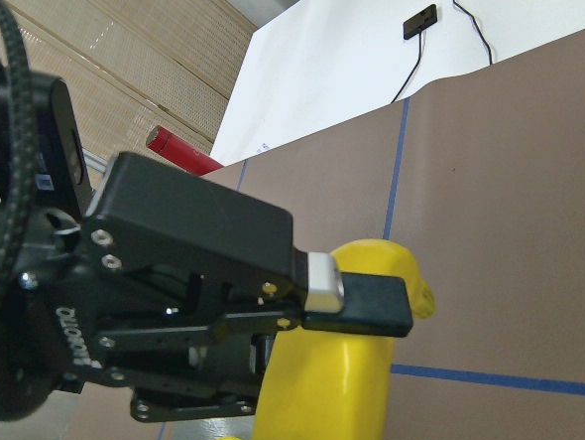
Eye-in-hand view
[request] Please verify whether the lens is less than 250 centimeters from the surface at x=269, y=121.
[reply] Yes
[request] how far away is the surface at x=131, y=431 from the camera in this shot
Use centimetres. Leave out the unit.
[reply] 84.3
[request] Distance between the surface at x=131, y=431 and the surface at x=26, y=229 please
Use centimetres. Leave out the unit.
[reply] 84.0
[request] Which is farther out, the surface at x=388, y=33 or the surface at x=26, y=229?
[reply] surface at x=388, y=33
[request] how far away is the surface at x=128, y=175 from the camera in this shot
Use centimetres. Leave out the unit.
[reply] 12.5
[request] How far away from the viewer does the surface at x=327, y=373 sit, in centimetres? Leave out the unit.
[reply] 14.3
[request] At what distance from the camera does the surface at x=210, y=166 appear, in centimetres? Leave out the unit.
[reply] 117.7
